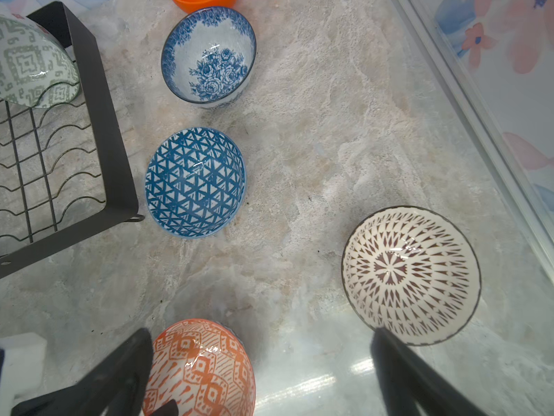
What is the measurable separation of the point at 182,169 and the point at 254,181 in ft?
0.30

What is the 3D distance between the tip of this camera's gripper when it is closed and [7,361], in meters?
0.16

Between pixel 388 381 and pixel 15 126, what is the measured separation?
0.52 meters

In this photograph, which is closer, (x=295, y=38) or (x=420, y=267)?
(x=420, y=267)

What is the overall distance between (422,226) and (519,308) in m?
0.13

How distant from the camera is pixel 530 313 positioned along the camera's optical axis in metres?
0.26

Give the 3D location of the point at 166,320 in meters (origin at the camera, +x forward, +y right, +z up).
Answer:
(0.286, -0.140, -0.133)

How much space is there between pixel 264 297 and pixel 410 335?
0.15 meters

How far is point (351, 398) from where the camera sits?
0.842 ft

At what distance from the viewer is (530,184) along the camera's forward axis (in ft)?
1.03

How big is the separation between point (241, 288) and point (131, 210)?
0.16m

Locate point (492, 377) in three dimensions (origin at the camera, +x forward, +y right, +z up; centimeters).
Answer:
(25.0, 21.7, -16.0)

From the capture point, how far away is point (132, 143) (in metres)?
0.33

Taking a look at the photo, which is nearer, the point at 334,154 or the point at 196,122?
the point at 334,154

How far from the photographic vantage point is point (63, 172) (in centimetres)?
30.5

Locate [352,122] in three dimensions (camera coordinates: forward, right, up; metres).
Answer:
(0.301, 0.094, 0.101)

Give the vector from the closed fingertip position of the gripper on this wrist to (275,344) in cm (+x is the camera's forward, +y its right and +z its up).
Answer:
(17.7, 0.5, -9.8)

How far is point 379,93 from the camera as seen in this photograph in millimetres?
304

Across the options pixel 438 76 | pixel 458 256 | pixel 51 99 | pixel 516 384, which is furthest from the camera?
pixel 51 99

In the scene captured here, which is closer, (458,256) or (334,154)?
(458,256)

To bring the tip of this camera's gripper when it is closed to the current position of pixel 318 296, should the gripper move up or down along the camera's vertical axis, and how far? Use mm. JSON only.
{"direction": "down", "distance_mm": 46}

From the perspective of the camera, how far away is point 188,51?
11.88 inches

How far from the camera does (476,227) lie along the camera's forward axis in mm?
272

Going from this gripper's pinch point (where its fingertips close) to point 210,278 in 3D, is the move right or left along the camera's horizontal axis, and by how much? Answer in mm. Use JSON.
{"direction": "left", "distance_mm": 77}

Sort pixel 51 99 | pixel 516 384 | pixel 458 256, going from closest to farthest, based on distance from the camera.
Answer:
1. pixel 458 256
2. pixel 516 384
3. pixel 51 99

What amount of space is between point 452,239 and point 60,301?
473mm

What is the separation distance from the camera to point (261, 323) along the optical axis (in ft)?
0.91
